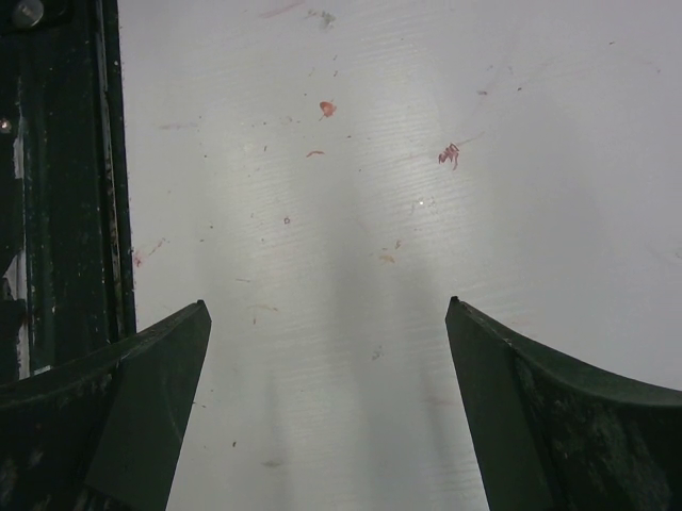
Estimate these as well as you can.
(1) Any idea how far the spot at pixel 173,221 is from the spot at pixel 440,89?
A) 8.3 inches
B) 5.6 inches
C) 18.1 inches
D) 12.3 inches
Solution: A
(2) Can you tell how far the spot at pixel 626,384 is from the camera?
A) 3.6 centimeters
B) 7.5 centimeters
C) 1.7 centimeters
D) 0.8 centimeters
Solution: B
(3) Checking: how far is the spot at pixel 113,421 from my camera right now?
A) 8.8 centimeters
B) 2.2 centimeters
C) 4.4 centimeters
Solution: A
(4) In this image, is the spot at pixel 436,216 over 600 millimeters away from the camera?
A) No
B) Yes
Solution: A
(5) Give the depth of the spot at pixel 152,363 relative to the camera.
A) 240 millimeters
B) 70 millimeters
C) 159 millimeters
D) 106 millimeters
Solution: D
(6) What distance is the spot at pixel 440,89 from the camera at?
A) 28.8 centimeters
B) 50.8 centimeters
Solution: A
